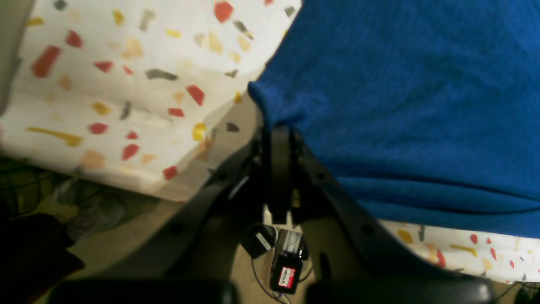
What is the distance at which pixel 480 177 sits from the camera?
17.5 cm

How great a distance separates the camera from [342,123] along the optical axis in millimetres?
159

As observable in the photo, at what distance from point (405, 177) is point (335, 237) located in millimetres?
124

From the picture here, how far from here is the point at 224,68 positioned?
161mm

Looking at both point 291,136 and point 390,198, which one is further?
point 390,198

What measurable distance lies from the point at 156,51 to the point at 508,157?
0.28m

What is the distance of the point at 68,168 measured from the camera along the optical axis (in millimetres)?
130

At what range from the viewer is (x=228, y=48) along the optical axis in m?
0.16

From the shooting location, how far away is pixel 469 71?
16.9 cm

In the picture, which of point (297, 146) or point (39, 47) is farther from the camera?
point (39, 47)

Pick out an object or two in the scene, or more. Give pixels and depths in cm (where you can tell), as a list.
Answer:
- small labelled gadget (286, 262)
- shirt (404, 105): 16.4 cm
- desk (126, 83): 14.9 cm

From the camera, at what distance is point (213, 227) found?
70mm

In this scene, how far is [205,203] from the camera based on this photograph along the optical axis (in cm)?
7.3

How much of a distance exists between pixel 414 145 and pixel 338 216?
0.13m

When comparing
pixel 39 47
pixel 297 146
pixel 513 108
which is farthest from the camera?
pixel 513 108

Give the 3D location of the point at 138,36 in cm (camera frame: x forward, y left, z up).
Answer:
(14.9, 8.9, 7.7)

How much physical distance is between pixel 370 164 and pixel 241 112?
0.10 metres

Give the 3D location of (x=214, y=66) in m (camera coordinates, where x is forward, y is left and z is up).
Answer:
(0.160, 0.041, 0.061)
